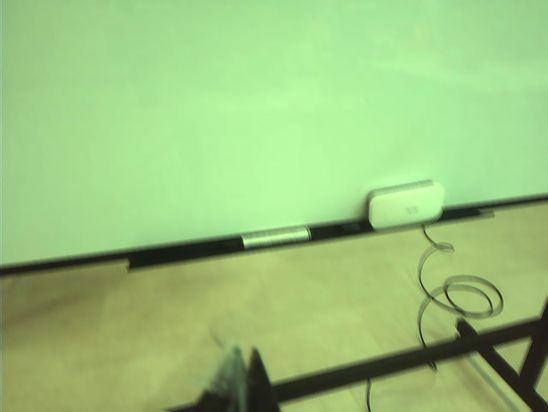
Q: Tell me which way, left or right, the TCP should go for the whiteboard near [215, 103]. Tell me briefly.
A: That's left.
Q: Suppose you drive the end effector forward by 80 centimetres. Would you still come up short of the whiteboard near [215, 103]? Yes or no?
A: No.
